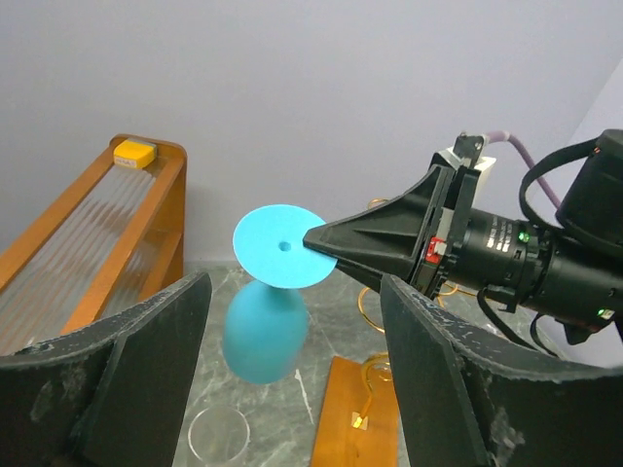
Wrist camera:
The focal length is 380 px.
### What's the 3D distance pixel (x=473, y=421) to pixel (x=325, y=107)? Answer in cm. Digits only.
67.4

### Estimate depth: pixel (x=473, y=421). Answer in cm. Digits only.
7.3

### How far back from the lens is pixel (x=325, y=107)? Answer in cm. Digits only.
69.1

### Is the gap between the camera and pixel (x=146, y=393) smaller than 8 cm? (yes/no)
no

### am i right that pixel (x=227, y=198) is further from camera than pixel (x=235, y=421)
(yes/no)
yes

